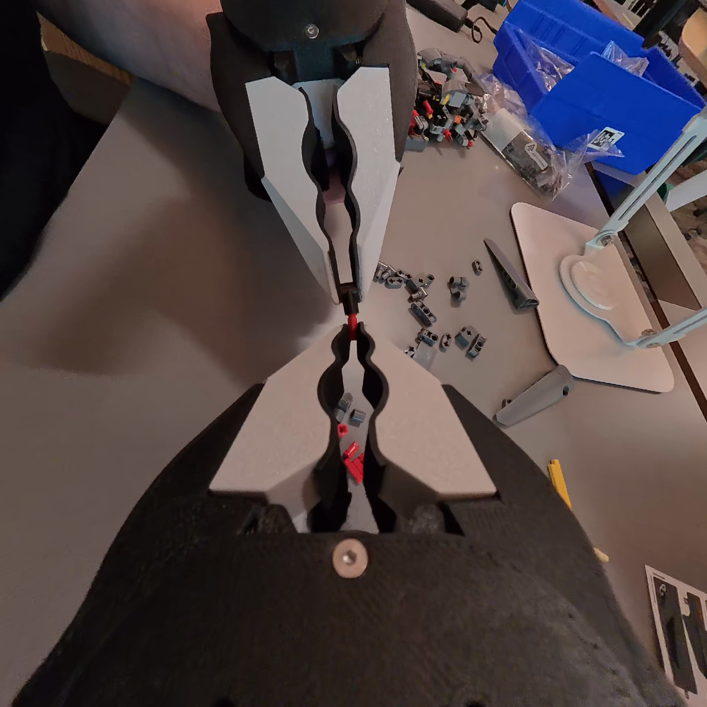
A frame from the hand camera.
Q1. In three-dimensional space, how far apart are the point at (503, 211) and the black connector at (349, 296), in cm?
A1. About 30.6 centimetres apart.

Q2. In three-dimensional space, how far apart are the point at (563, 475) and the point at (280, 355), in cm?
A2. About 22.9 centimetres apart.

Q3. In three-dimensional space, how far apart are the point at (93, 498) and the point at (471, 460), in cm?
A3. About 16.9 centimetres apart.

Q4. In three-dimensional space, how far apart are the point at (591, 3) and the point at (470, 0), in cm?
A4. About 344.2 centimetres apart.

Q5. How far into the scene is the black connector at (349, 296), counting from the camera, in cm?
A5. That's 14.2 centimetres.

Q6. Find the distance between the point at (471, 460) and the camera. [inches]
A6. Around 2.8 inches.

